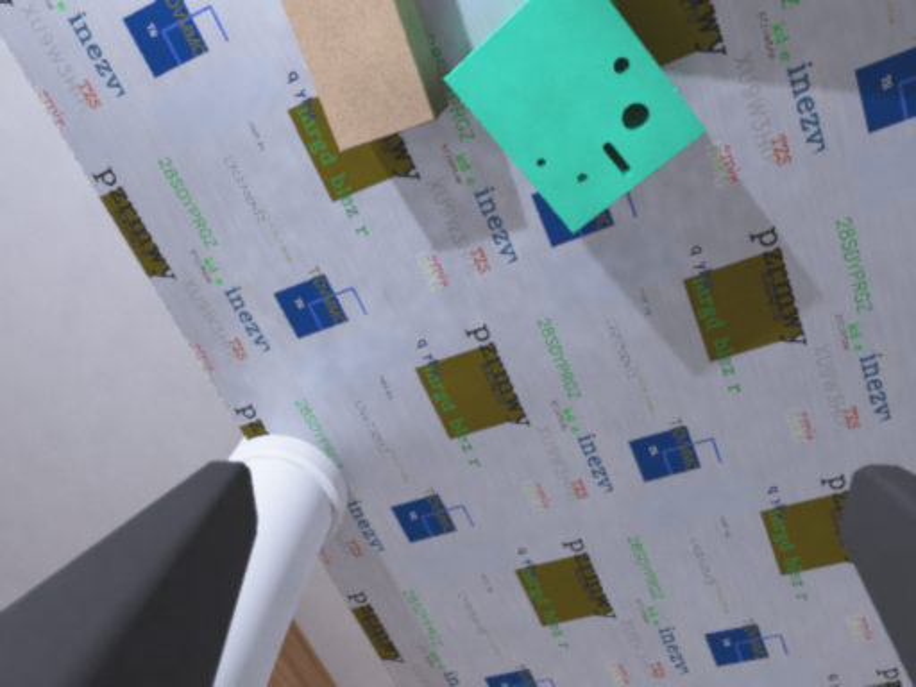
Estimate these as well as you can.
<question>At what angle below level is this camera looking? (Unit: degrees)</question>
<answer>63</answer>
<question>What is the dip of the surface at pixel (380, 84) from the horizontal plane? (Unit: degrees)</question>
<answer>0</answer>
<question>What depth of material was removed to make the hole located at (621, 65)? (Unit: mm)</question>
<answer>14</answer>
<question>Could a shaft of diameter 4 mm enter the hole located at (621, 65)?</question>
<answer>yes</answer>
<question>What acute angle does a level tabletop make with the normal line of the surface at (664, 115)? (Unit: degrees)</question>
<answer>90</answer>
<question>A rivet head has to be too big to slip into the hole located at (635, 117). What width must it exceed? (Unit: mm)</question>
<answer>12</answer>
